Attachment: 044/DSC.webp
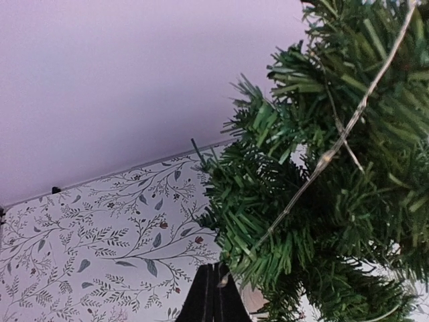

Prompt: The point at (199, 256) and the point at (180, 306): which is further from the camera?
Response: The point at (199, 256) sits farther back.

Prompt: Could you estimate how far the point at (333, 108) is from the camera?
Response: The depth is 8.9 cm.

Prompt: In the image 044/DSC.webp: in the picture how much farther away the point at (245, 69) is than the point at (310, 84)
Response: Approximately 42.7 cm.

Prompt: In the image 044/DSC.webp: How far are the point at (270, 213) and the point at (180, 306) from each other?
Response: Estimated: 29.1 cm.

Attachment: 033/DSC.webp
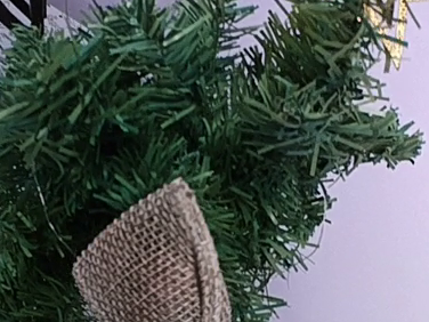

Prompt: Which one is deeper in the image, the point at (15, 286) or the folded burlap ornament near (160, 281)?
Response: The point at (15, 286).

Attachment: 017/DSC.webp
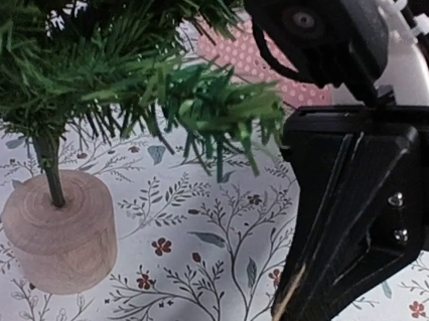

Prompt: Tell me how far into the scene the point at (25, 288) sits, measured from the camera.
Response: I'd estimate 21.5 cm.

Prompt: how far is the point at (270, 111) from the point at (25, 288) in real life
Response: roughly 22.7 cm

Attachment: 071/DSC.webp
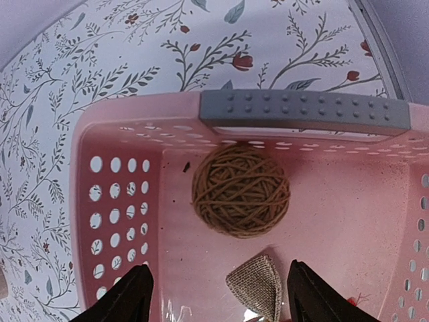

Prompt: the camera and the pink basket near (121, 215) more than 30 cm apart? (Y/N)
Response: N

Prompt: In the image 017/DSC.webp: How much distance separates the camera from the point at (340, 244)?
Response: The camera is 11.0 cm from the point at (340, 244).

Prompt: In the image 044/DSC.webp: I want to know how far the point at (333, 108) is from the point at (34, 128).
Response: roughly 50.8 cm

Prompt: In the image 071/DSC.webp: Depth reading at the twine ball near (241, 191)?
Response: About 10.2 cm.

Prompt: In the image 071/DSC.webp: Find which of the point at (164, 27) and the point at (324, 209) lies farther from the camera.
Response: Probably the point at (164, 27).

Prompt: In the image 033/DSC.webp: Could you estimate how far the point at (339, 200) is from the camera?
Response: Roughly 55.0 cm.

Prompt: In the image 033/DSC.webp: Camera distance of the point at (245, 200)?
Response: Around 16.8 cm.

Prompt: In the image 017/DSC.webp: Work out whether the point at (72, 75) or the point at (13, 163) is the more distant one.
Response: The point at (13, 163), by depth.

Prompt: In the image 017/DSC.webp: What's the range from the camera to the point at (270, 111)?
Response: Approximately 8.6 cm.

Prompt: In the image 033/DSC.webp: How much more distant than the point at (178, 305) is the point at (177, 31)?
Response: About 7.5 cm further away.

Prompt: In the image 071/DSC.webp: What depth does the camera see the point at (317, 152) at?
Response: Close to 13.8 cm.

